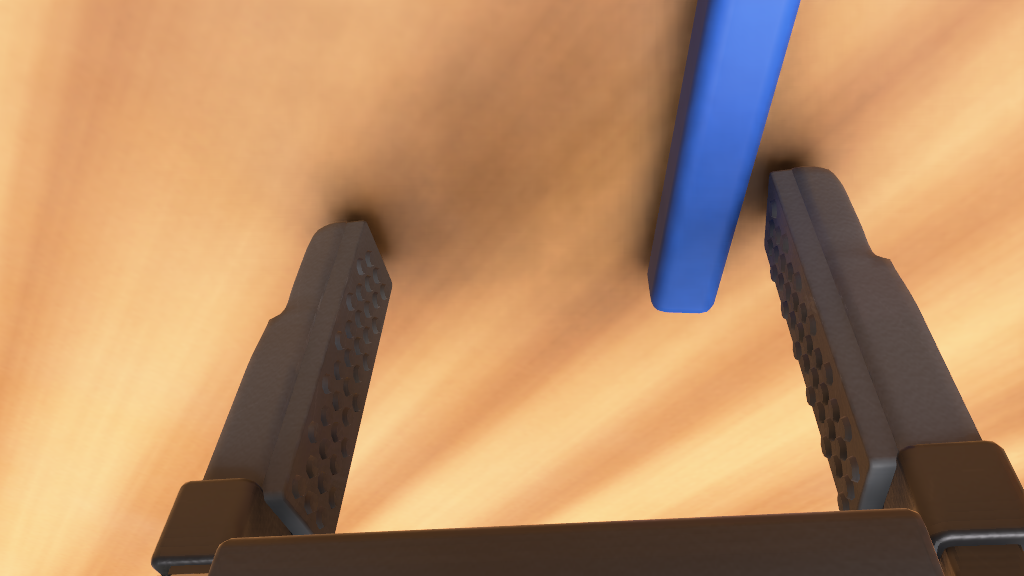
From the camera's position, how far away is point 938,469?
7.5 centimetres

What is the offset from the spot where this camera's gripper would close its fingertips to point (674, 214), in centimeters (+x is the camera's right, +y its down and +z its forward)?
(1.7, -0.2, -1.1)

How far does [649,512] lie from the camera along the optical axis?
211 mm

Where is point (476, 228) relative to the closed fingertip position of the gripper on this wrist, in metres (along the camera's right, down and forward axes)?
(-0.016, -0.001, 0.008)

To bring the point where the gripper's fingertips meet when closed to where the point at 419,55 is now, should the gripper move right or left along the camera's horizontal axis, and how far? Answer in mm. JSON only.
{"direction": "left", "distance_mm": 24}

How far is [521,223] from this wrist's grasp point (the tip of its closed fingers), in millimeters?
10

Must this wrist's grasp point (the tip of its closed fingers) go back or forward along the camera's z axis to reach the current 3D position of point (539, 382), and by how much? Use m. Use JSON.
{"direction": "forward", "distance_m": 0.041}

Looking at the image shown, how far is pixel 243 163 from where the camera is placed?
0.424 feet

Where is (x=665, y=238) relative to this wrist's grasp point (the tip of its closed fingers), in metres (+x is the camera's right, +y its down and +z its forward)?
(0.017, 0.002, -0.006)

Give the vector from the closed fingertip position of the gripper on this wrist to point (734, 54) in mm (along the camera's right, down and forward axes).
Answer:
(21, -22, -32)

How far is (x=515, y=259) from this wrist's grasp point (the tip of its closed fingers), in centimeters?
1.6

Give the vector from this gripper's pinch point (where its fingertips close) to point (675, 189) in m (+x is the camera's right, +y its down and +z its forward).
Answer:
(0.017, -0.006, -0.013)

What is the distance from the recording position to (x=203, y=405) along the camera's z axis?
18.3cm

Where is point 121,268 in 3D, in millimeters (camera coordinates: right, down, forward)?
(-81, -4, 150)

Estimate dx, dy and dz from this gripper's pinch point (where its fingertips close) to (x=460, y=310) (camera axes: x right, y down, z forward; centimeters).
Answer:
(-2.0, 1.5, 2.4)

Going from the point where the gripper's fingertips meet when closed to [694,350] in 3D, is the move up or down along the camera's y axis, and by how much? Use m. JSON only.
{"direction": "down", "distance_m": 0.024}

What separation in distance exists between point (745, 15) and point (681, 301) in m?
0.054

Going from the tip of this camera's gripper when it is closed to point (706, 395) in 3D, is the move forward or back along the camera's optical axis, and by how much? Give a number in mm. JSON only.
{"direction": "forward", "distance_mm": 41}
